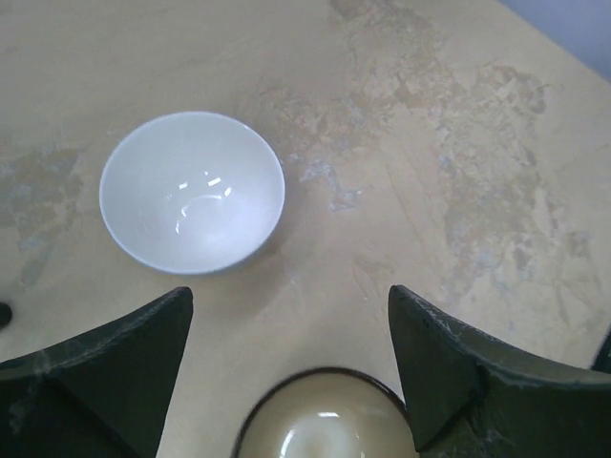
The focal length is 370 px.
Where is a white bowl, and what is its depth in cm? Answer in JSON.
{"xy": [192, 186], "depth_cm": 27.5}
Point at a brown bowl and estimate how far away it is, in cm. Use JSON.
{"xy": [334, 412], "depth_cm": 26.4}
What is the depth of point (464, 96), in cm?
39.0
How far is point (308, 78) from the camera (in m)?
0.368
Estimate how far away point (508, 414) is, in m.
0.061
